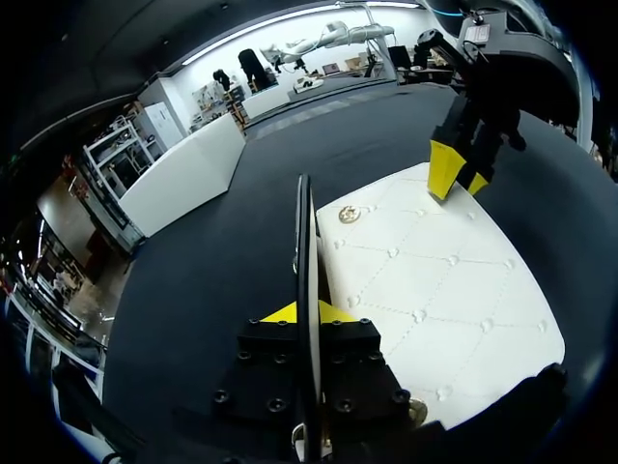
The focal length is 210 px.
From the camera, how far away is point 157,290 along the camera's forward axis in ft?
0.930

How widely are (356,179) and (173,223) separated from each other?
1.517 feet

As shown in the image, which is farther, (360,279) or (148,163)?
(148,163)

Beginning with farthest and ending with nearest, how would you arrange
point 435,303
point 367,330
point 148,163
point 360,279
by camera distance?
1. point 148,163
2. point 360,279
3. point 435,303
4. point 367,330

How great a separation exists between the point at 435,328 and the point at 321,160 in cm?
35.8

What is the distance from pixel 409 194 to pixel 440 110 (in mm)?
492

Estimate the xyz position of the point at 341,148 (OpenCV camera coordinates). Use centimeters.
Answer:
(6.8, -17.1, 39.9)

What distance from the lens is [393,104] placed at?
546 millimetres

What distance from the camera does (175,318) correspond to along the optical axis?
0.226 meters

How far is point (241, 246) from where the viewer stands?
0.933ft

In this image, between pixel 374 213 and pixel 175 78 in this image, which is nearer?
pixel 374 213

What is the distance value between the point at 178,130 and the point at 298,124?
537.5 cm

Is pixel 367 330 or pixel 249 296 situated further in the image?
pixel 249 296

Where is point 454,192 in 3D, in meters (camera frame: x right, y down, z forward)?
(0.127, -0.033, 0.143)

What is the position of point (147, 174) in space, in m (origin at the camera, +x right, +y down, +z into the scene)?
(-0.387, -0.135, 0.364)

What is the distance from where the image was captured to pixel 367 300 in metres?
0.121

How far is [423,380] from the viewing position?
74mm

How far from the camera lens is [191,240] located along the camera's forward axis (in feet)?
1.159

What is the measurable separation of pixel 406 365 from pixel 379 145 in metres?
0.375

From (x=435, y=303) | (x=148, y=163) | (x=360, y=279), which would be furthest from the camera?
(x=148, y=163)

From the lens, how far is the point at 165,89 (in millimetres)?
3447

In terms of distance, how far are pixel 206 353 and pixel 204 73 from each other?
625.8 cm

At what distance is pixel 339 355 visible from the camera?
0.070 m
